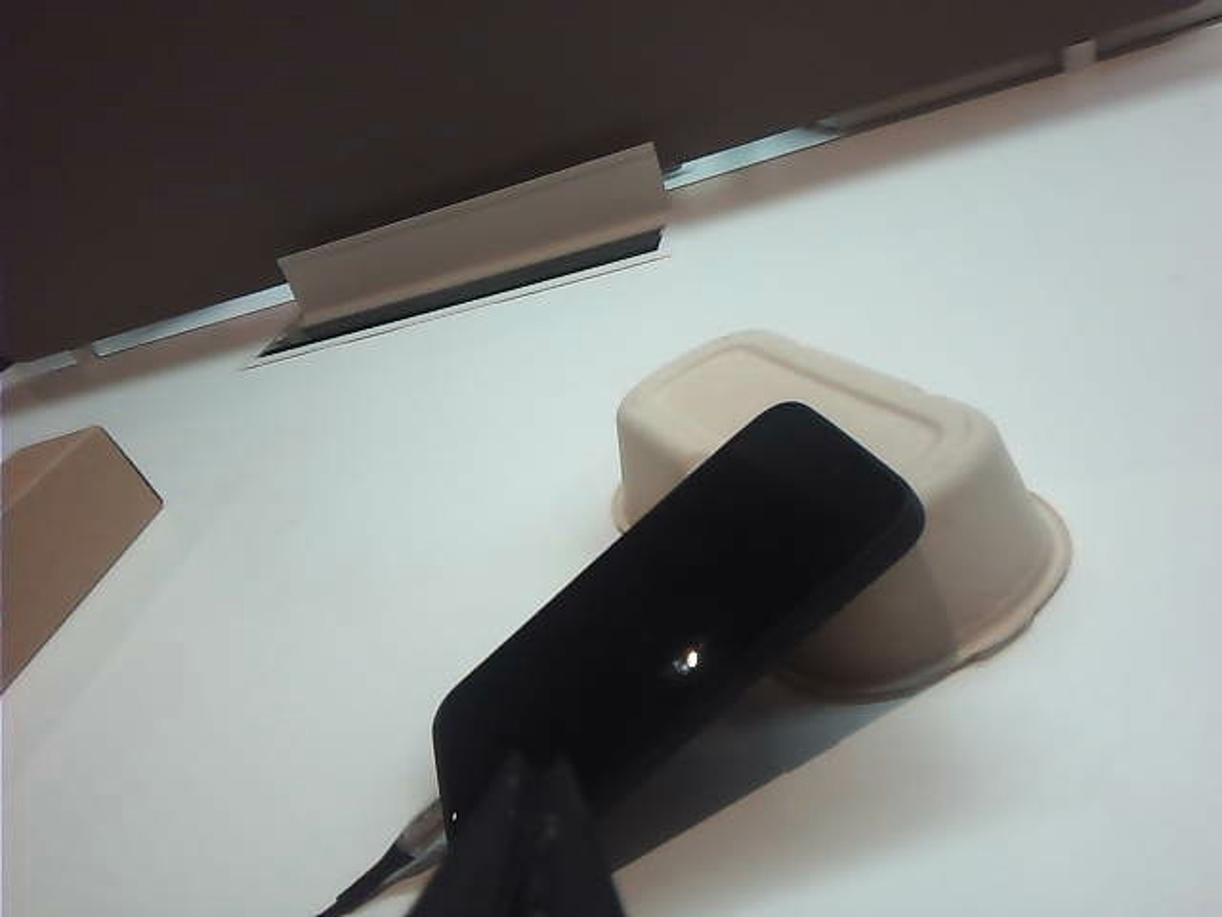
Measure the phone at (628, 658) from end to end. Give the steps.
Real size ~ 16.4 cm
Edges: (445, 816), (868, 452)
Size in the image = sqrt((868 - 445)**2 + (816 - 452)**2) = 558 px
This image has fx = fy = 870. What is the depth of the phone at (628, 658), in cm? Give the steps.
Depth = focal length * real size / size in the image = 870 * 16.4 / 558 = 25.6 cm
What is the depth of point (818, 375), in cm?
33.5
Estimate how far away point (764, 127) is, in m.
0.705
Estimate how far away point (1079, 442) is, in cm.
32.7
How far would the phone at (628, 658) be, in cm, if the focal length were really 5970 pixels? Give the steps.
Depth = focal length * real size / size in the image = 5970 * 16.4 / 558 = 175.5 cm
